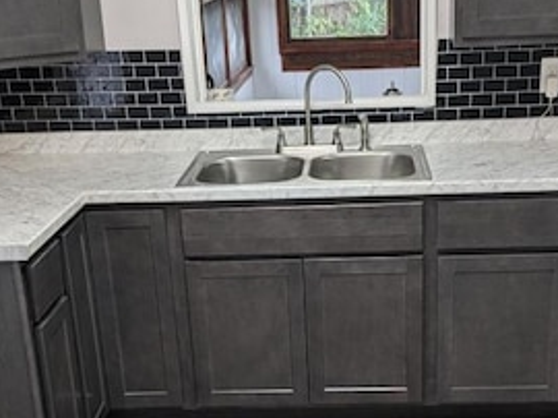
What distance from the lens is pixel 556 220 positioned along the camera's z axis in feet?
9.27

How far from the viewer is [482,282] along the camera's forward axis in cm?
289

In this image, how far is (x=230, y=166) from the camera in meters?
3.31

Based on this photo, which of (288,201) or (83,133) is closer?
(288,201)

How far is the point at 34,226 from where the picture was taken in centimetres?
253

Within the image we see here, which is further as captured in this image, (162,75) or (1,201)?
(162,75)

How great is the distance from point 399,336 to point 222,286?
586mm

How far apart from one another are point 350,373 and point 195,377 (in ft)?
1.66

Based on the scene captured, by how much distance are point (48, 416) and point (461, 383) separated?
51.1 inches

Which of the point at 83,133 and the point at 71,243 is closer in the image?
the point at 71,243

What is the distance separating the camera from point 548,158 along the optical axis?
10.1 feet

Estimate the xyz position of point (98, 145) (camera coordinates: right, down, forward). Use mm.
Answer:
(-642, -218, 3456)

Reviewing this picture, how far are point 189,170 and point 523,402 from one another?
1.33 m

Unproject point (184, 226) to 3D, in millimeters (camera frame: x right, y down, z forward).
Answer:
(-286, 57, 2925)

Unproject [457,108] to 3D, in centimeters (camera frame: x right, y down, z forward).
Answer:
(63, -35, 337)

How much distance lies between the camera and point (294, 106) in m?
3.43

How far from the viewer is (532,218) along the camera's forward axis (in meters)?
2.83

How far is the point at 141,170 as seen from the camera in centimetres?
318

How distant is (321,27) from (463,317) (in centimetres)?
153

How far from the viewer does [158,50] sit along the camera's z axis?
11.2 feet

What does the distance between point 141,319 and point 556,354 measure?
4.34ft
